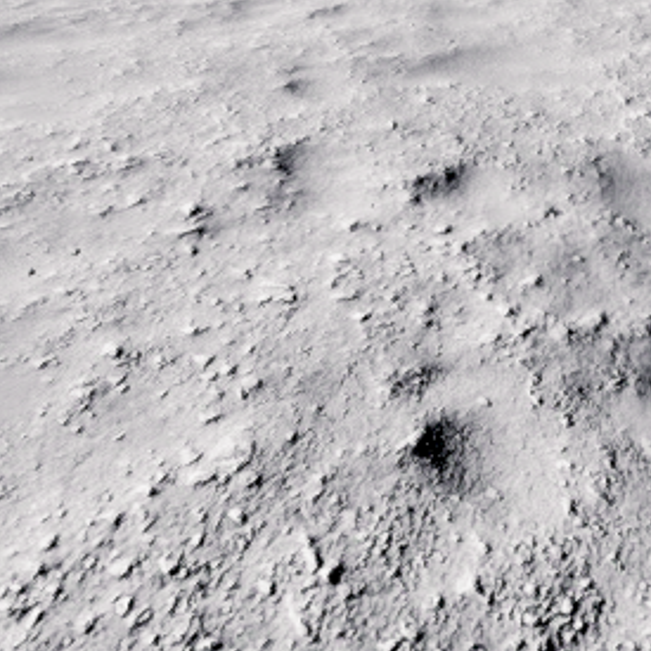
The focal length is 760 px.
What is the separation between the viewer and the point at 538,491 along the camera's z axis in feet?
9.04

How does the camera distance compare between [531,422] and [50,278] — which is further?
[50,278]

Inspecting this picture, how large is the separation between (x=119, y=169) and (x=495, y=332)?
2.85m

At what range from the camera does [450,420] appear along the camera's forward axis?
122 inches

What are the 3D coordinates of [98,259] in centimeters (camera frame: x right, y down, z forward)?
(-115, -35, 429)

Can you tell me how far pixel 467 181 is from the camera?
483 cm

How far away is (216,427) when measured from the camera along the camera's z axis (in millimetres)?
3174

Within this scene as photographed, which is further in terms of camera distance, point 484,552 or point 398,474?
point 398,474

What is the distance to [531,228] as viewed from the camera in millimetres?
4306

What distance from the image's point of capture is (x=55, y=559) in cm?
273

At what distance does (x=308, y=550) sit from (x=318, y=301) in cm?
149

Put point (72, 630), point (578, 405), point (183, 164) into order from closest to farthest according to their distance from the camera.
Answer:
point (72, 630), point (578, 405), point (183, 164)

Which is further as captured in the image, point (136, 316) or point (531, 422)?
point (136, 316)

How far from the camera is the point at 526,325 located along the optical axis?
357 centimetres

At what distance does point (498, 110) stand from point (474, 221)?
1821mm

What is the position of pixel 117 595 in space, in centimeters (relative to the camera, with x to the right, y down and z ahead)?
(-64, 86, 259)

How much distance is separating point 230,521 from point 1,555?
29.1 inches

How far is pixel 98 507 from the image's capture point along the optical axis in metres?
2.89

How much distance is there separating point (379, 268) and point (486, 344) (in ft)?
2.73

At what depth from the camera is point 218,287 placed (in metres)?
4.00

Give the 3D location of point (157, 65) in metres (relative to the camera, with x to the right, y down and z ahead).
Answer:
(-1.37, -2.23, 6.90)

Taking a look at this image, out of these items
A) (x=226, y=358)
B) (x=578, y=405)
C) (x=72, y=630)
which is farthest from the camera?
(x=226, y=358)

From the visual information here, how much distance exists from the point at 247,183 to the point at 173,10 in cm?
446
